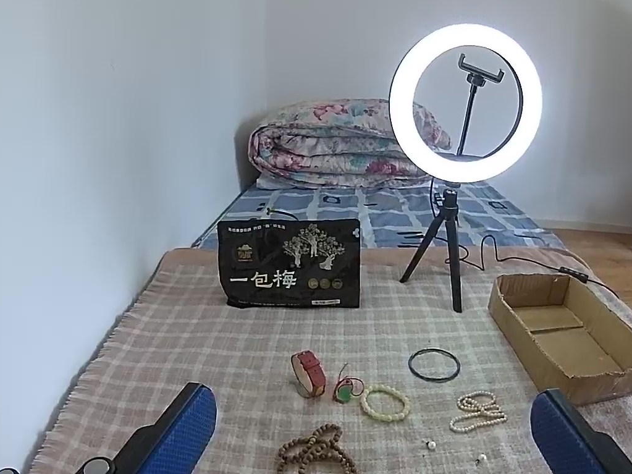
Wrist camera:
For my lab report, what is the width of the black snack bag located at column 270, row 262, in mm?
I'd say 144 mm.

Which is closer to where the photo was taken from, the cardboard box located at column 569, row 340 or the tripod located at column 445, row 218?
the cardboard box

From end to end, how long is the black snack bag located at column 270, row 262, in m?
Best guess, 0.233 m.

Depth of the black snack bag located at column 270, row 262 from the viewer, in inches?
I'd estimate 23.9 in.

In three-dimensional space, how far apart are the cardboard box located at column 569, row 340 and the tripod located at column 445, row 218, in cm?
Close to 29.3 cm.

